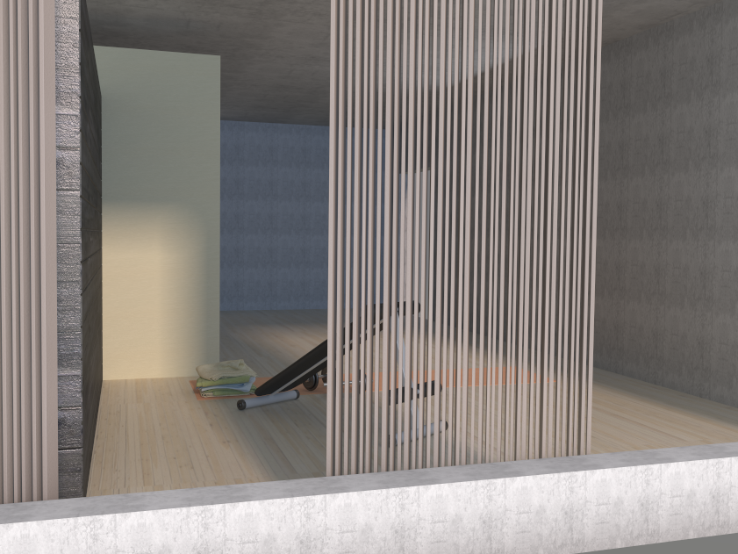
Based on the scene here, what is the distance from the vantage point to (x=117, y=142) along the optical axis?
5879 millimetres

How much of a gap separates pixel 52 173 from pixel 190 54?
148 inches

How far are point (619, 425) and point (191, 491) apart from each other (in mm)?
2969

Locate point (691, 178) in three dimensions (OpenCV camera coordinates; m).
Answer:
(2.34, -0.71, 5.62)

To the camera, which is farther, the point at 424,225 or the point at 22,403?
the point at 424,225

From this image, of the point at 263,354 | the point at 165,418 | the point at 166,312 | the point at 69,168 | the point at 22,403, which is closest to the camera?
the point at 22,403

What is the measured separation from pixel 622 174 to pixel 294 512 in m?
4.78

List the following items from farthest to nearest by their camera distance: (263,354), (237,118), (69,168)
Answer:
(237,118), (263,354), (69,168)

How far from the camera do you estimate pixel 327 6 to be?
220 inches

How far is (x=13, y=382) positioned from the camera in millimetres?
2487

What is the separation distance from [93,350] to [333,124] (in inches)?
84.7

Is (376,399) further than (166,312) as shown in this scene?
No

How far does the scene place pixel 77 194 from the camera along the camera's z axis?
9.81 ft

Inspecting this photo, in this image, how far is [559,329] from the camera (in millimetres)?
3074

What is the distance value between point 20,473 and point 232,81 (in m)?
6.46

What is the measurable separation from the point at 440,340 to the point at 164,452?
1.83m

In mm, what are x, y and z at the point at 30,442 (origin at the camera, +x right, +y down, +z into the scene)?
(-1100, 535, 2532)

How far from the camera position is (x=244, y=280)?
1149cm

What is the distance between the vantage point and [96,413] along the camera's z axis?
178 inches

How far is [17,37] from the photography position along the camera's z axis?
2.44 metres

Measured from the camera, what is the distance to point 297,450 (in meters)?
4.07

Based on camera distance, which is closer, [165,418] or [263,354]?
[165,418]

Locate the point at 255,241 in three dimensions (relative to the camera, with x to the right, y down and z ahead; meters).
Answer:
(-1.67, -0.53, 11.51)
